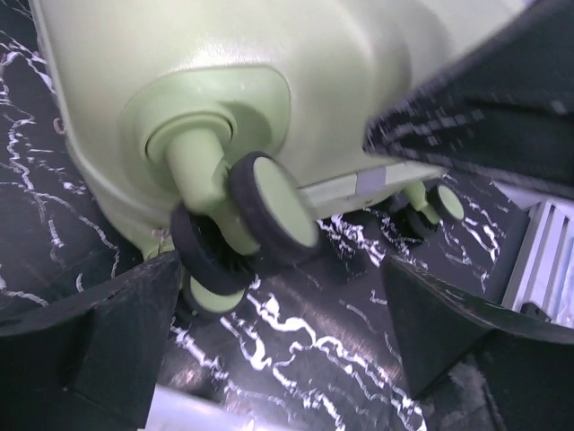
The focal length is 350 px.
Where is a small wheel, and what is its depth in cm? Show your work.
Position in the image: (441, 197)
Opposite edges: (433, 188), (460, 221)
Apparent span = sqrt((460 - 433)**2 + (221 - 188)**2) = 43 px
Actual span ~ 5.3 cm
Depth = focal length * actual span / apparent span = 350 * 5.3 / 43 = 43.1 cm
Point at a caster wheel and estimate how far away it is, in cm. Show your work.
Position in the image: (275, 215)
Opposite edges: (243, 158), (301, 259)
Apparent span = sqrt((301 - 243)**2 + (259 - 158)**2) = 116 px
Actual span ~ 5.1 cm
Depth = focal length * actual span / apparent span = 350 * 5.1 / 116 = 15.4 cm
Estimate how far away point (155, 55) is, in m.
0.15
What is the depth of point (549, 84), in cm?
9.7
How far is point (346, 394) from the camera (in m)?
0.33
